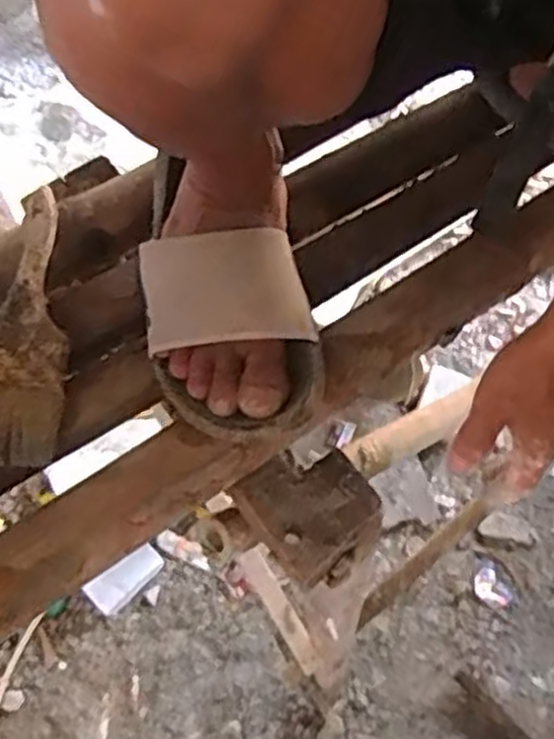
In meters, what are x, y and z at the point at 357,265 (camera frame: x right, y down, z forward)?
(0.061, -0.080, 0.573)

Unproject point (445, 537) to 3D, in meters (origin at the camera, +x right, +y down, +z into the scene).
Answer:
(0.340, 0.327, 1.607)

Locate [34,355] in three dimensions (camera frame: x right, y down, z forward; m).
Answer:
(-0.157, -0.012, 0.509)

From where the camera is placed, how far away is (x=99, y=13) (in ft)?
0.633

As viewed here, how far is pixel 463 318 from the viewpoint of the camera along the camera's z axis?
55.6 centimetres

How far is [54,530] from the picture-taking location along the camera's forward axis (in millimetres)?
481

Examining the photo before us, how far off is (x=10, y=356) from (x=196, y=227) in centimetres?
14.5

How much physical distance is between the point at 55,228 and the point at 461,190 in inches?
12.27

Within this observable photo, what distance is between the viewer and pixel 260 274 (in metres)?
0.478

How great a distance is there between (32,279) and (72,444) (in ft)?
0.379

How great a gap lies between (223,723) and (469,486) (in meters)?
0.902

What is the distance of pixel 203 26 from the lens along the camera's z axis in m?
0.194

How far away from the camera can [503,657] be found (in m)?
2.079

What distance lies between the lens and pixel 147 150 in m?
2.779

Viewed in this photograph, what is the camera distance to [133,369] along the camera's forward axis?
53.2 cm

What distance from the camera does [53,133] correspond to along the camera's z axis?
261.6 cm

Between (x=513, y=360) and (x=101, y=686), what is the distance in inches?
74.26

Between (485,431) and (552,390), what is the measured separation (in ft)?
0.162
